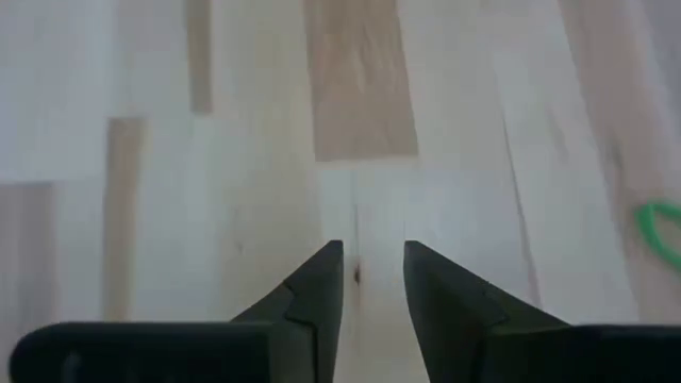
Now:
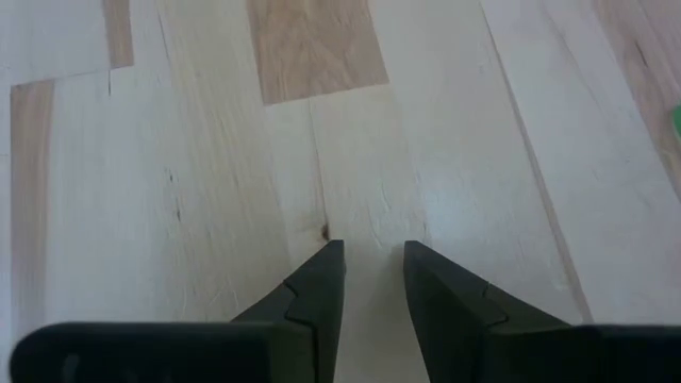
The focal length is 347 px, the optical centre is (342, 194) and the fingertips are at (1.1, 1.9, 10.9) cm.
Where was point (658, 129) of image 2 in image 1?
[624, 221]
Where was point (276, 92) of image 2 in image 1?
[327, 152]
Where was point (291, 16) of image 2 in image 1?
[345, 88]
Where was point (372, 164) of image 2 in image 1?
[398, 221]
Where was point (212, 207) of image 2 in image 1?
[269, 247]
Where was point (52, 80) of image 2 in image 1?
[144, 118]
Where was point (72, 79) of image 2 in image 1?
[160, 119]
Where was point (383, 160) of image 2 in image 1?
[407, 218]
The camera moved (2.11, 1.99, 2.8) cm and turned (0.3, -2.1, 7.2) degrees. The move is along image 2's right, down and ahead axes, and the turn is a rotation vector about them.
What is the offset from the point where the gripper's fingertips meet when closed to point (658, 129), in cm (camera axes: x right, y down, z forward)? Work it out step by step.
In image 1: (624, 221)
Lens distortion: small
With the camera's turn undone = (624, 221) rotated by (-0.3, 2.1, -7.2) degrees = (647, 186)
Parallax in y = 186 - 129 = 57 px
Pixels from centre = 186 - 194 = -8 px
Depth = (focal length * move down - pixels from centre * move ahead) / parallax = (347 * 1.99 - (-8) * 2.8) / 57 = (690.53 - (-22.4)) / 57 = 712.93 / 57 = 12.5 cm
Right of the camera = (x - centre x) * depth / focal length = (658 - 342) * 12.5 / 347 = 11.4 cm
Down from the camera = (y - centre y) * depth / focal length = (129 - 194) * 12.5 / 347 = -2.3 cm
From the fingertips = (right, down, depth) - fingertips = (11.4, -2.3, 12.5) - (1.1, 1.9, 10.9) = (10.3, -4.2, 1.6) cm
Between the fingers? no
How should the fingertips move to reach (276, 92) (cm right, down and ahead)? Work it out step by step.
In image 1: (327, 152)
Lens distortion: small
With the camera's turn undone = (327, 152) rotated by (-0.3, 2.1, -7.2) degrees = (335, 155)
Parallax in y = 155 - 92 = 63 px
Pixels from centre = 155 - 194 = -39 px
Depth = (focal length * move down - pixels from centre * move ahead) / parallax = (347 * 1.99 - (-39) * 2.8) / 63 = (690.53 - (-109.2)) / 63 = 799.73 / 63 = 12.7 cm
Right of the camera = (x - centre x) * depth / focal length = (276 - 342) * 12.7 / 347 = -2.4 cm
Down from the camera = (y - centre y) * depth / focal length = (92 - 194) * 12.7 / 347 = -3.7 cm
From the fingertips = (right, down, depth) - fingertips = (-2.4, -3.7, 12.7) - (1.1, 1.9, 10.9) = (-3.5, -5.6, 1.8) cm
Between the fingers? no
